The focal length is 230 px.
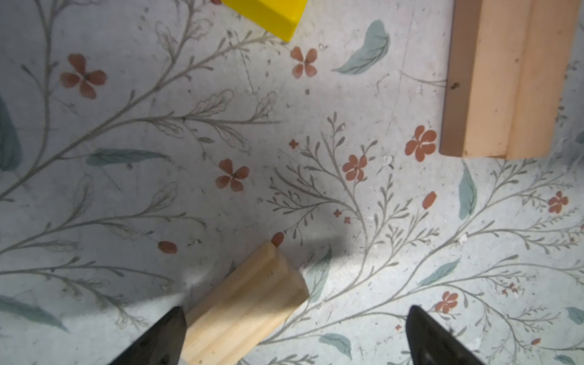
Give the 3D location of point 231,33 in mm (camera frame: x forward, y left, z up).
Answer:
(92, 24, 54)

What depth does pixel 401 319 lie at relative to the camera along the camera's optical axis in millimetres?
135

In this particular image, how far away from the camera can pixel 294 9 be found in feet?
0.250

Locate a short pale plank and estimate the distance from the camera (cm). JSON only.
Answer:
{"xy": [244, 309], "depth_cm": 10.1}

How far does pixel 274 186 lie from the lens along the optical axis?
0.350ft

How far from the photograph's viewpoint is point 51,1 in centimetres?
8.1

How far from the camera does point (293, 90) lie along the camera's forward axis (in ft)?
0.327

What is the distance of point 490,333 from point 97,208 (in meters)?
0.240

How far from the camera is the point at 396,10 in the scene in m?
0.100

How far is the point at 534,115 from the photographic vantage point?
0.347 feet

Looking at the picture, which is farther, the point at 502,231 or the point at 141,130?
the point at 502,231

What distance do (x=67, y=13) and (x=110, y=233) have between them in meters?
0.077

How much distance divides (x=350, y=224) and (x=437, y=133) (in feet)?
0.201

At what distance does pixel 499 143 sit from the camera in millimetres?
106

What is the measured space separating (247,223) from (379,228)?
0.069m

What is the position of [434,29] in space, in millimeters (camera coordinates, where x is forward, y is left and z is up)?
(105, -65, 65)

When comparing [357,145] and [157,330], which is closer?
[157,330]

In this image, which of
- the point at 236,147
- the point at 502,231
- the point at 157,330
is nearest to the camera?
the point at 157,330
